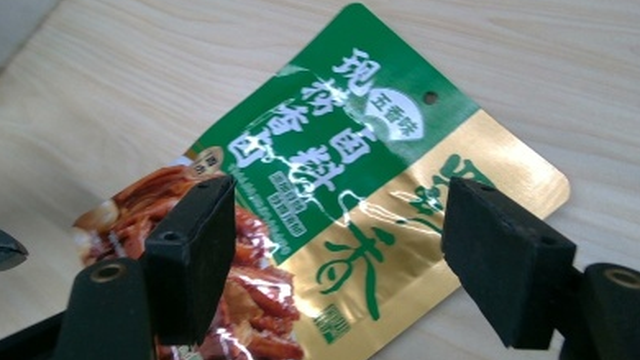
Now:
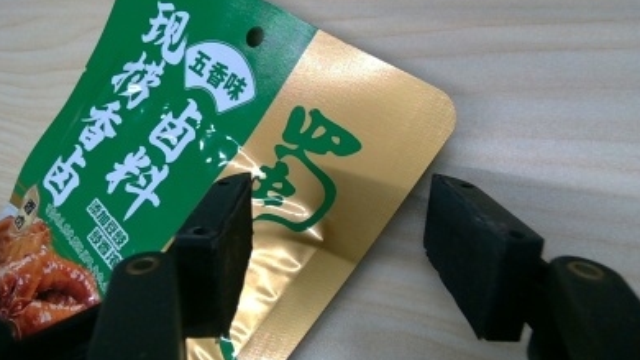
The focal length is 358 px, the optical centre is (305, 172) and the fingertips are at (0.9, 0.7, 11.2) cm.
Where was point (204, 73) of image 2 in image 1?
[383, 109]
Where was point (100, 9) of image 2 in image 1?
[289, 32]
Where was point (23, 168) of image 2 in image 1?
[206, 131]
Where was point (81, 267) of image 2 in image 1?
[257, 218]
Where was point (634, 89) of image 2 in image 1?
out of view
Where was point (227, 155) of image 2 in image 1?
[394, 171]
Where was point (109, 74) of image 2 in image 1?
[298, 85]
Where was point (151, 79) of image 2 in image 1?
[336, 100]
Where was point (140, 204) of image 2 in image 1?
[318, 186]
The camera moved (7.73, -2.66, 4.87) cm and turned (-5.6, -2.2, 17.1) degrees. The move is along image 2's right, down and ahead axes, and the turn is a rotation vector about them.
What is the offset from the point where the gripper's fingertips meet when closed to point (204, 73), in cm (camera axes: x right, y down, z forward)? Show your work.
Match in image 1: (383, 109)
Lens distortion: small
Without the rotation = (383, 109) rotated by (5.6, 2.2, -17.1) degrees = (371, 49)
Parallax in x = 371 − 204 = 167 px
Pixels from centre = 371 − 305 = 66 px
Depth = (focal length × move right − pixels from centre × move ahead) / parallax = (358 × 7.73 − 66 × 4.87) / 167 = (2767.34 − 321.42) / 167 = 2445.92 / 167 = 14.6 cm
Right of the camera = (x − centre x) × depth / focal length = (204 − 305) × 14.6 / 358 = -4.1 cm
Down from the camera = (y − centre y) × depth / focal length = (73 − 172) × 14.6 / 358 = -4.0 cm
Offset = (right, down, depth) − fingertips = (-4.1, -4.0, 14.6) − (0.9, 0.7, 11.2) = (-5.0, -4.7, 3.4) cm
Between the fingers? no
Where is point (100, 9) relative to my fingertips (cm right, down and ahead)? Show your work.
Match in image 1: (289, 32)
Lens distortion: small
Without the rotation = (289, 32) rotated by (5.6, 2.2, -17.1) degrees = (255, 0)
Parallax in x = 255 − 100 = 155 px
Pixels from centre = 255 − 305 = -50 px
Depth = (focal length × move right − pixels from centre × move ahead) / parallax = (358 × 7.73 − (-50) × 4.87) / 155 = (2767.34 − (-243.5)) / 155 = 3010.84 / 155 = 19.4 cm
Right of the camera ≈ -11.2 cm
Down from the camera ≈ -9.0 cm
Offset = (right, down, depth) − fingertips = (-11.2, -9.0, 19.4) − (0.9, 0.7, 11.2) = (-12.1, -9.7, 8.2) cm
Between the fingers? no
